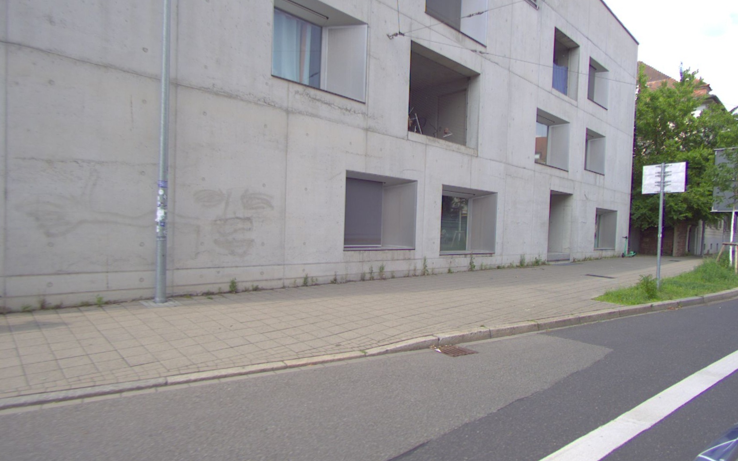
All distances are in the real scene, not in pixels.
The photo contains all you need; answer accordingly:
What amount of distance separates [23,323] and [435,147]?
418 inches

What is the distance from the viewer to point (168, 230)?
7.94 metres

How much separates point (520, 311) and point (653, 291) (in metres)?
4.63

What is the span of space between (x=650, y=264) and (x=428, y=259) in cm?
1266

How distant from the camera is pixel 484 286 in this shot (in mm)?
10960

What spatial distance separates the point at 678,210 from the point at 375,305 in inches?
1015

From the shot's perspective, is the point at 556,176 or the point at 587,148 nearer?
the point at 556,176

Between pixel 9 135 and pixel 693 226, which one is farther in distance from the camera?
pixel 693 226

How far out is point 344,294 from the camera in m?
8.93

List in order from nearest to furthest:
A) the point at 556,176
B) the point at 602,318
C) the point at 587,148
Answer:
the point at 602,318 → the point at 556,176 → the point at 587,148

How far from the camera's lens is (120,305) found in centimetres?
709

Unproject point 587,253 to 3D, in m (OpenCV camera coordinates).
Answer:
(10.68, 1.10, 21.73)

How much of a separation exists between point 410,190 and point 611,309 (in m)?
5.93

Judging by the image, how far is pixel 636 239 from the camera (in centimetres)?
2909

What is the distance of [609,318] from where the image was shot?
835 centimetres

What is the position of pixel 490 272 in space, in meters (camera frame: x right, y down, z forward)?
(3.88, 1.29, 14.09)

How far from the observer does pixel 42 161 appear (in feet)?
21.6

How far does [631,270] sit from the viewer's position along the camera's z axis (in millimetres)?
16857

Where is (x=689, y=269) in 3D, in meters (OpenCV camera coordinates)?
(13.26, 1.55, 18.44)

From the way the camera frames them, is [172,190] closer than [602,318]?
Yes

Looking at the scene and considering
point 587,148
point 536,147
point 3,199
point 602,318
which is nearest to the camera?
point 3,199

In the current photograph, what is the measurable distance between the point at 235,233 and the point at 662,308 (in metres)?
9.42

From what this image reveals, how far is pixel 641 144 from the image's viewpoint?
3034cm
